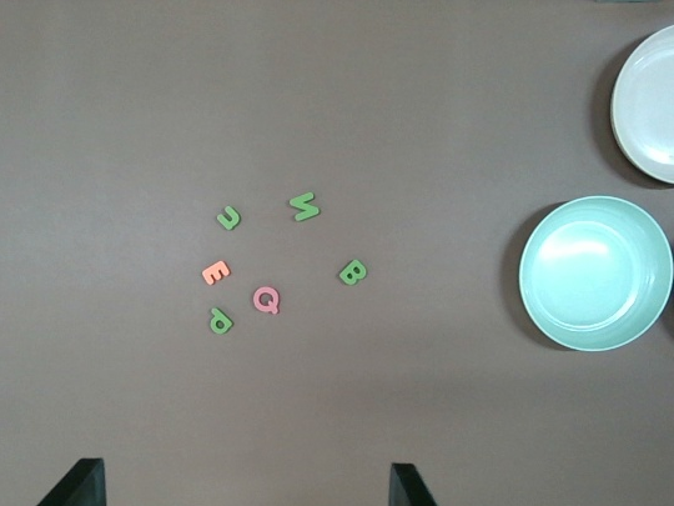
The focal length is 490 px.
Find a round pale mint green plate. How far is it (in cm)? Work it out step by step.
Pixel: (594, 270)
Opposite edges: (596, 196), (596, 350)
Span in the image = 350 - 196 = 154 px
Real span ~ 19.7 cm
Depth = focal length * real span / span in the image = 490 * 19.7 / 154 = 62.7 cm
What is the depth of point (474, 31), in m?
0.618
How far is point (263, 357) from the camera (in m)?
0.641
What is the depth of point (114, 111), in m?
0.621
